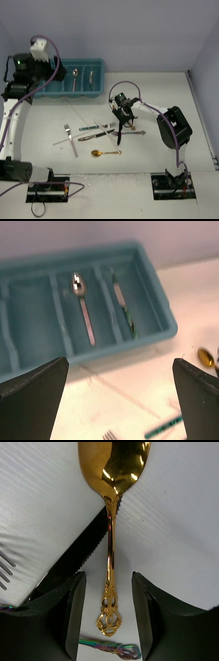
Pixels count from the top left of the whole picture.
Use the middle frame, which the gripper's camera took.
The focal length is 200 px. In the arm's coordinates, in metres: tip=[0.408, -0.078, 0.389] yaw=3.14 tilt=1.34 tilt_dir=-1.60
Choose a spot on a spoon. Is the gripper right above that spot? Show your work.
Spoon: at (83, 303)
Where the gripper would land: (108, 411)
Error right in the image ≈ -0.084 m
Error up in the image ≈ 0.280 m
Image right, in the arm's axes = (cos(yaw), sin(yaw)) = (cos(3.14), sin(3.14)) = (-1.000, 0.002)
Image up, in the arm's axes = (-sin(yaw), cos(yaw)) = (-0.002, -1.000)
Move = error right · image right + error up · image up = -0.084 · (-1.000, 0.002) + 0.280 · (-0.002, -1.000) = (0.083, -0.280) m
Goal = tip + move = (0.408, -0.078) + (0.083, -0.280) = (0.491, -0.358) m
Distance to move = √(0.083² + (-0.280)²) = 0.292 m
Lined up (within 0.02 m)? 0.292 ≥ 0.02, so no
